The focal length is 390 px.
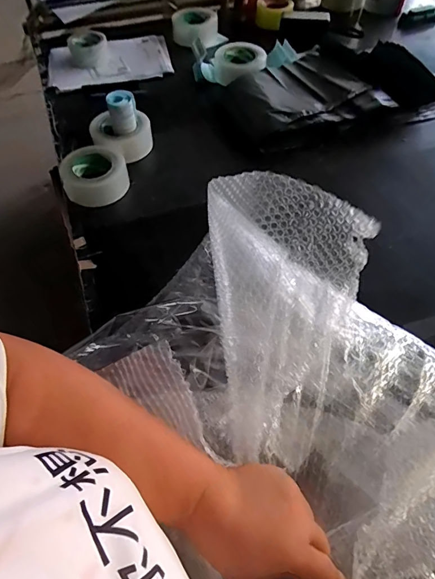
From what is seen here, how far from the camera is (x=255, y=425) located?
13.32 inches

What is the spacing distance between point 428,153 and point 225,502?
0.822 meters

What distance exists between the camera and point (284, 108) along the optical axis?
818mm

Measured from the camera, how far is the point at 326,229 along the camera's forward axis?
378 mm

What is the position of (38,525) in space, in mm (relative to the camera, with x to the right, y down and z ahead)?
(-88, 116, 178)

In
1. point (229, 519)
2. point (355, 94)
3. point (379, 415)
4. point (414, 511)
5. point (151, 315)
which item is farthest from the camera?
point (355, 94)

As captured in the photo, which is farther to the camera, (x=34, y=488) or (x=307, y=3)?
(x=307, y=3)

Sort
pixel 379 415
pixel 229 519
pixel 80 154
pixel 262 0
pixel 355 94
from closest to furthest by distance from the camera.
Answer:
pixel 229 519 < pixel 379 415 < pixel 80 154 < pixel 355 94 < pixel 262 0

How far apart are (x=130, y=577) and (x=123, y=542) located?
0.060 feet

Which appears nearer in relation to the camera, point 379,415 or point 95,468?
point 95,468

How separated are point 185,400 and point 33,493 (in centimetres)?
14.5

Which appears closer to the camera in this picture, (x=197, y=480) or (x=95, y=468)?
(x=95, y=468)

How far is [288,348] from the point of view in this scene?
367 millimetres

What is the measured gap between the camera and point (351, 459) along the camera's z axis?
0.350m

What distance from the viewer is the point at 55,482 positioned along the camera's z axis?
0.208 meters

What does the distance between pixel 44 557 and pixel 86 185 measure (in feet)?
2.040

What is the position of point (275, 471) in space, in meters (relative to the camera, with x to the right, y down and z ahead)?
(0.048, 0.149, 0.309)

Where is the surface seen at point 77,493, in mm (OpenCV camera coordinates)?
(-80, 117, 210)

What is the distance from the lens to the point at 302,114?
819mm

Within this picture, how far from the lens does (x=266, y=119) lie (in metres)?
0.807

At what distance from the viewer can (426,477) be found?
1.036ft

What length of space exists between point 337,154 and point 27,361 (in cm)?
72.3

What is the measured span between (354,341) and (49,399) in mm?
295
